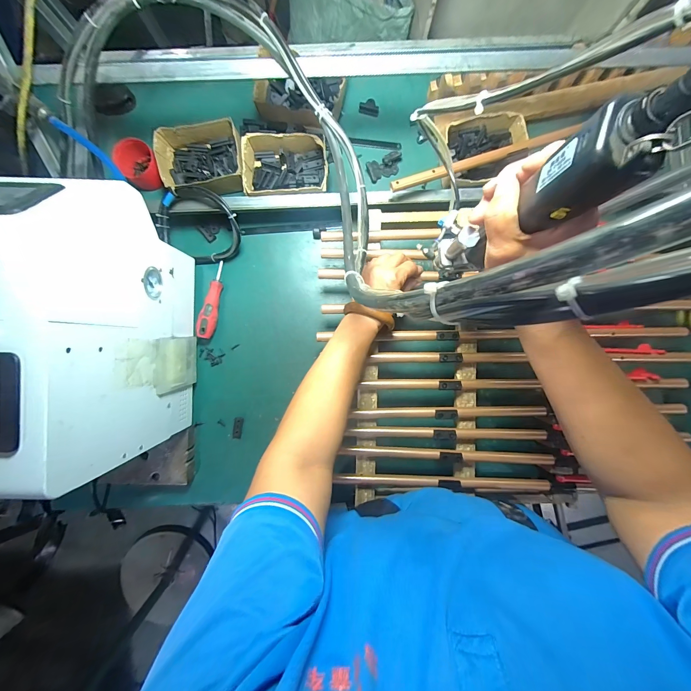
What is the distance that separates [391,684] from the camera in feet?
0.567

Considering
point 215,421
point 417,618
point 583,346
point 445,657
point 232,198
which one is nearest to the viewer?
point 445,657

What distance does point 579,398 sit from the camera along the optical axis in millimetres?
273

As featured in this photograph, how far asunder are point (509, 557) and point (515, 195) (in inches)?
11.60

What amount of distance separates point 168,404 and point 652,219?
0.551 meters

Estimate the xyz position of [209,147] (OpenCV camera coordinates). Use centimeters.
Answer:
(-24.2, -35.1, 54.3)

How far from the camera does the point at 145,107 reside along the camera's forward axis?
22.45 inches

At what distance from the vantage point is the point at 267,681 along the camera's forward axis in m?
0.163

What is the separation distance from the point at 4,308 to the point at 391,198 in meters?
0.502

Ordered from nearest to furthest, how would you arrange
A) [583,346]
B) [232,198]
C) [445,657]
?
1. [445,657]
2. [583,346]
3. [232,198]

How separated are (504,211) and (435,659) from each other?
296mm

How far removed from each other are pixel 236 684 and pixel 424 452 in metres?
0.390

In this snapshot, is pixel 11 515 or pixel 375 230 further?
pixel 11 515

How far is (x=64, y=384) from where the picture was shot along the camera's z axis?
29.8cm

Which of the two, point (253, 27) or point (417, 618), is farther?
point (253, 27)

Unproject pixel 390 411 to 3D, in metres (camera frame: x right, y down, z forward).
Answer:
(0.076, 0.111, 0.512)

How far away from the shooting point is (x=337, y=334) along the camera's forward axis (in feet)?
1.462

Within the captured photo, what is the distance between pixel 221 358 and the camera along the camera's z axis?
1.861ft

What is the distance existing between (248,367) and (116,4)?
49.7cm

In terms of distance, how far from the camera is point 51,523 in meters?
1.450

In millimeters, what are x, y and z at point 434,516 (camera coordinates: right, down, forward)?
(104, 199, 356)

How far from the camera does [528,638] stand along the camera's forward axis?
192mm

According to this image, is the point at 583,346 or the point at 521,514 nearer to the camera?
the point at 583,346
